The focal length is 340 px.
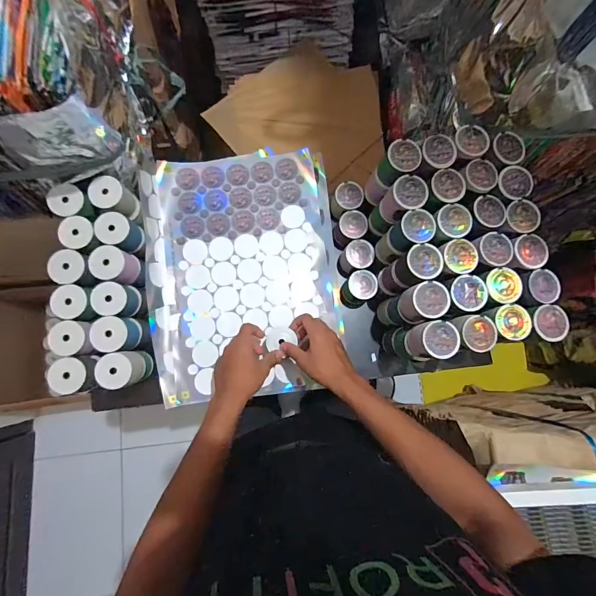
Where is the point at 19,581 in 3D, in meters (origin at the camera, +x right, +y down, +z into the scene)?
(-0.994, 1.012, 1.197)

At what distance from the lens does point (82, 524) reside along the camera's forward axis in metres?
1.276

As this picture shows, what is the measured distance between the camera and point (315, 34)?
833 millimetres

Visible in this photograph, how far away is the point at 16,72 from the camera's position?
0.383m

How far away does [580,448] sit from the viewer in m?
0.644

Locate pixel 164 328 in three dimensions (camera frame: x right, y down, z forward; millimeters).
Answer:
(-257, 59, 648)

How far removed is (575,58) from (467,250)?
0.842 feet

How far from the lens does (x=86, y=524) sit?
1.278 m

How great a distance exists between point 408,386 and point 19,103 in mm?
1413

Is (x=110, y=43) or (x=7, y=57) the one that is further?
(x=110, y=43)

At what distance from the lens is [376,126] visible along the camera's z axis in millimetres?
867

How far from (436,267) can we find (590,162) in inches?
21.47

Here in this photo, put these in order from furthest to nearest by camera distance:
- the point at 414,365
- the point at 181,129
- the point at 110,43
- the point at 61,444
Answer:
the point at 61,444 → the point at 181,129 → the point at 414,365 → the point at 110,43

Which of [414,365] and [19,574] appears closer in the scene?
[414,365]

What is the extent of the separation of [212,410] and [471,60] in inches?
28.22

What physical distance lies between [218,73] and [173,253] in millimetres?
604

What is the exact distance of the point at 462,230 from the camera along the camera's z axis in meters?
0.528

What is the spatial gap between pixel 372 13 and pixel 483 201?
62.0cm

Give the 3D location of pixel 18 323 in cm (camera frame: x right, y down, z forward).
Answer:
(-94.9, 8.6, 113.9)

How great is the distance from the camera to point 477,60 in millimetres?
565

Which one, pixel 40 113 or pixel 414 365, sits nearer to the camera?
pixel 40 113

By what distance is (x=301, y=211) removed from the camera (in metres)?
0.708

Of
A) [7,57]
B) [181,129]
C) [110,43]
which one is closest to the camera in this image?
[7,57]
